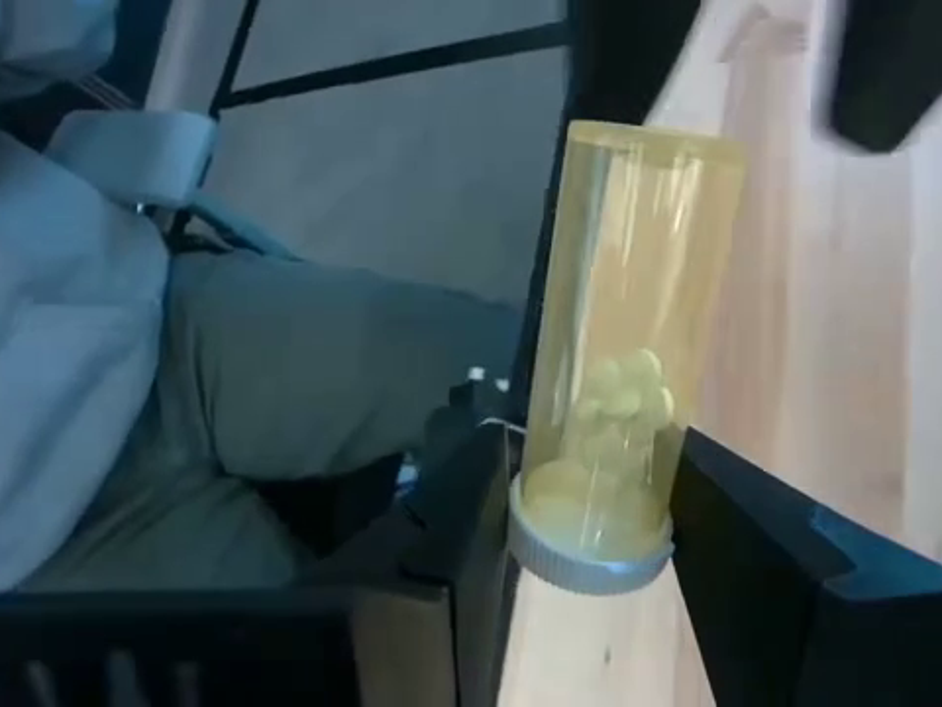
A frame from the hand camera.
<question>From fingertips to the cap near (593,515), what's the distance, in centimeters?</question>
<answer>The gap is 1.9 centimetres.</answer>
